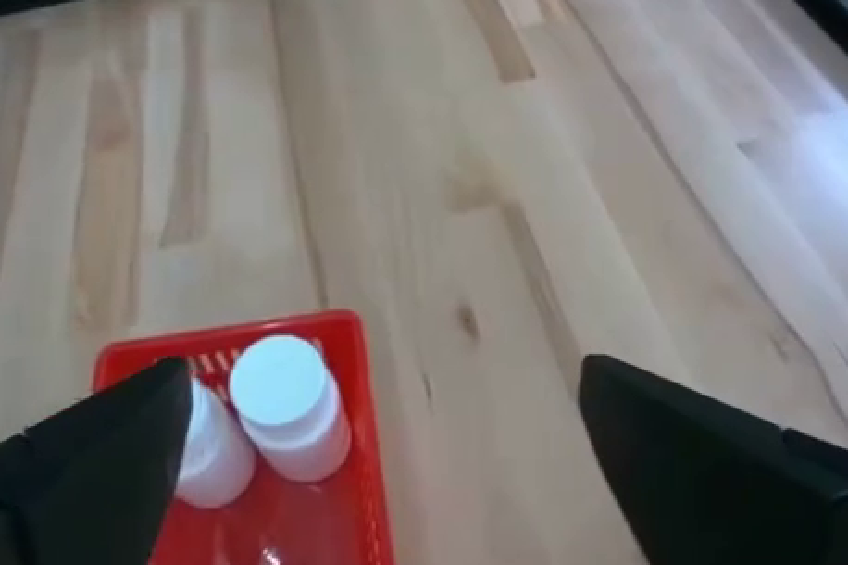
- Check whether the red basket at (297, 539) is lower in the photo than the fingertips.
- Yes
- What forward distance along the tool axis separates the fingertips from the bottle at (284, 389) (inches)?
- 3.7 in
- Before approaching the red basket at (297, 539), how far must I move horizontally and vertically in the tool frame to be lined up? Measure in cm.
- 3.1 cm to the left; 13.8 cm down
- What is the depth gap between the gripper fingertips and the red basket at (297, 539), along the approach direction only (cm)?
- 10.7 cm
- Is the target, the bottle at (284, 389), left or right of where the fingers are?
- Left
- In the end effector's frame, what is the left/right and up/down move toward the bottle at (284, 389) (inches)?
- 1.3 in to the left; 2.2 in down
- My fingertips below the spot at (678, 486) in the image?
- No
